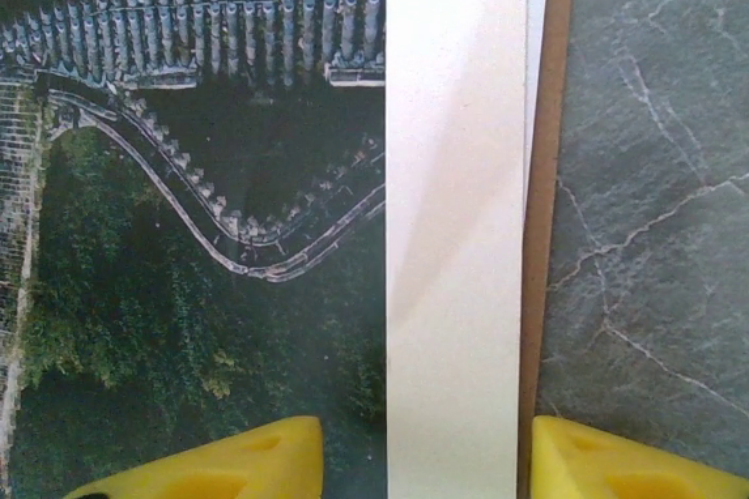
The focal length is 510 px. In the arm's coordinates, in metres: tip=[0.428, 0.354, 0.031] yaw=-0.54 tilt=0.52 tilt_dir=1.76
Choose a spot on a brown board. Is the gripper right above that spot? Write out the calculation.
Brown board: at (539, 201)
Where the gripper would land: (431, 433)
Offset right in the image ≈ 0.019 m
Offset up in the image ≈ 0.044 m
Image right, in the arm's axes = (cos(yaw), sin(yaw)) = (cos(-0.54), sin(-0.54)) = (0.858, -0.514)
Image up, in the arm's axes = (-sin(yaw), cos(yaw)) = (0.514, 0.858)
Move = offset right × image right + offset up × image up = 0.019 × (0.858, -0.514) + 0.044 × (0.514, 0.858) = (0.039, 0.028) m
Target = tip + move = (0.428, 0.354) + (0.039, 0.028) = (0.467, 0.382) m
Length of the move = √(0.039² + 0.028²) = 0.048 m
Lined up (within 0.02 m)? 0.048 ≥ 0.02, so no
